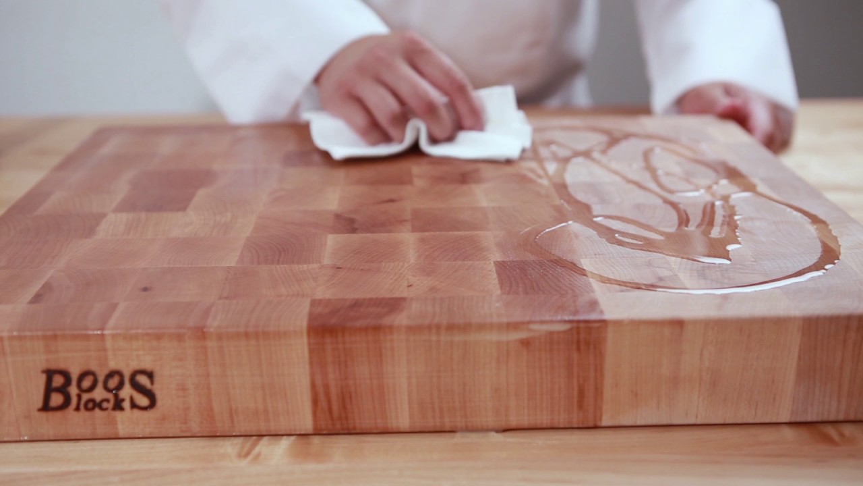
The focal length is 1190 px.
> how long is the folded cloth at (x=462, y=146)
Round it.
15cm end to end.
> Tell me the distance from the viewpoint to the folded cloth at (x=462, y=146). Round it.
I'd estimate 82cm.
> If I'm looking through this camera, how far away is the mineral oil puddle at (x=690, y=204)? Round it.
Close to 71cm.
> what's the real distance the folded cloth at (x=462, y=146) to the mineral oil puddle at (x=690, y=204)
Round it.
approx 18cm
